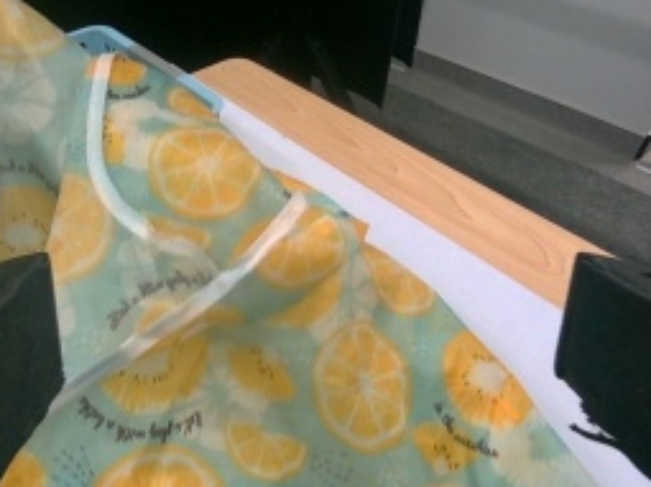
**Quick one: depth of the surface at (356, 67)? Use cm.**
151.9 cm.

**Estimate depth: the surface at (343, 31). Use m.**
1.484 m.

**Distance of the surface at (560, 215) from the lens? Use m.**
1.456 m.

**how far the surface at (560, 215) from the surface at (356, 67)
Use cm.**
64.5 cm.

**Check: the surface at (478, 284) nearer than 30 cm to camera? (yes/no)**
No.

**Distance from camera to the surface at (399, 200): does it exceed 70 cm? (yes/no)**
No.

